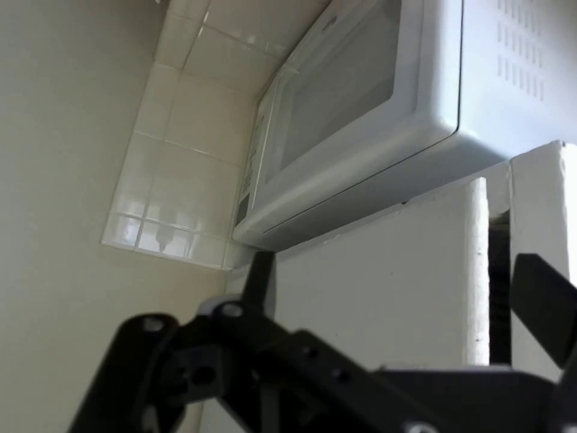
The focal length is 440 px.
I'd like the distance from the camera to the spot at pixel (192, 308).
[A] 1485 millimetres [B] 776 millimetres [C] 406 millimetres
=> [B]
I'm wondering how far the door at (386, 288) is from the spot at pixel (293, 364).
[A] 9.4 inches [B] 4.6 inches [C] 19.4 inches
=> [A]
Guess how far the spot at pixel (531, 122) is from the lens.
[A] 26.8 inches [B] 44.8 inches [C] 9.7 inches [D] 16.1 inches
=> [D]
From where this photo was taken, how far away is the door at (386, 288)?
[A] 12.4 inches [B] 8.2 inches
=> [A]
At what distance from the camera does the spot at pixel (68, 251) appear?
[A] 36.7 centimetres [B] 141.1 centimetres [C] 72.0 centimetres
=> [C]
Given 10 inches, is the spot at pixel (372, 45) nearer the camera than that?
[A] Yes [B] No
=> [B]
